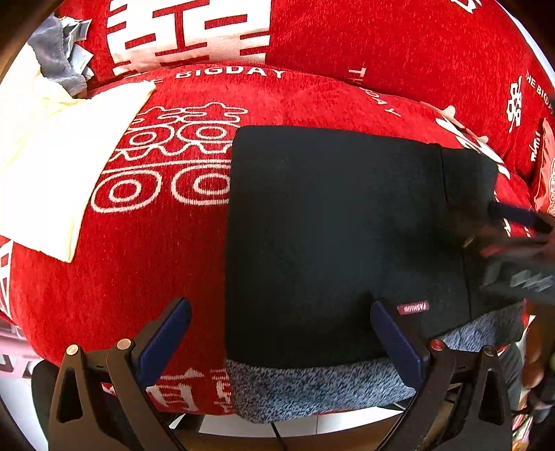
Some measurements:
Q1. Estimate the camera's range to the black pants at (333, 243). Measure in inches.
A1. 4.5 in

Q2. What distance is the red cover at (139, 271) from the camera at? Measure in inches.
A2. 5.4 in

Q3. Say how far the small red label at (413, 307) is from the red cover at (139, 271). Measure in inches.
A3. 7.4 in

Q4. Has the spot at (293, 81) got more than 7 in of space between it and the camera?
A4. Yep

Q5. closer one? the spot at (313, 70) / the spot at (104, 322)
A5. The spot at (104, 322)

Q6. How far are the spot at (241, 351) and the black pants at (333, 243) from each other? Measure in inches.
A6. 2.9 in

